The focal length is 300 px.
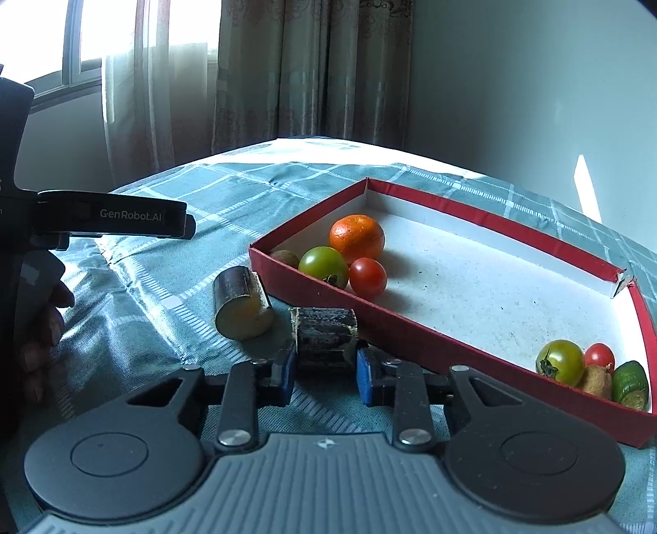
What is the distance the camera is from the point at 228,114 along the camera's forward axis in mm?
807

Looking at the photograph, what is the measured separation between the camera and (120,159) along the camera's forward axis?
2.210ft

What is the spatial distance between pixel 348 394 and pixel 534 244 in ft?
0.793

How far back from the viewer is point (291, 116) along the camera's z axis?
854 millimetres

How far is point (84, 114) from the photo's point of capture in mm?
556

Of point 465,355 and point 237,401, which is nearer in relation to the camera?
point 237,401

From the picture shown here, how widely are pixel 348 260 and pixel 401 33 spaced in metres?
1.281

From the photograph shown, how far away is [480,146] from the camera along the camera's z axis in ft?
3.269

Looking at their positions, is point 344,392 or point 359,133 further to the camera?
point 359,133

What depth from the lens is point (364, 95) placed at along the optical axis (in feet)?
3.487

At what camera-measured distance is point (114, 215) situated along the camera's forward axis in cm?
12.0

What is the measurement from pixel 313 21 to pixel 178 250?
0.857 metres

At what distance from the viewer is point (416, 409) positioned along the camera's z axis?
2.60 inches

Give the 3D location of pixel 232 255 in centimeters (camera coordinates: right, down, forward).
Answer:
(-7.7, -1.5, 24.9)

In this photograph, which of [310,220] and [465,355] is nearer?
[465,355]

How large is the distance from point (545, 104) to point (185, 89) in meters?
1.154

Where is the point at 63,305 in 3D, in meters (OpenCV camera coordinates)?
(-0.163, 0.020, 0.140)

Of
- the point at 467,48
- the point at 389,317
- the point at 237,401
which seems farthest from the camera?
the point at 467,48

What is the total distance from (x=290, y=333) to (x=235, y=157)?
17.03 inches

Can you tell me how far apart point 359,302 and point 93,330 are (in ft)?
0.564

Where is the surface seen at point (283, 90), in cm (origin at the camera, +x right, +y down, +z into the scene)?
(-12.6, -55.7, 81.6)

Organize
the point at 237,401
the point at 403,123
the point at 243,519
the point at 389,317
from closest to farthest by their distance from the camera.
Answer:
1. the point at 243,519
2. the point at 237,401
3. the point at 389,317
4. the point at 403,123

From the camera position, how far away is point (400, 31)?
96.8 centimetres
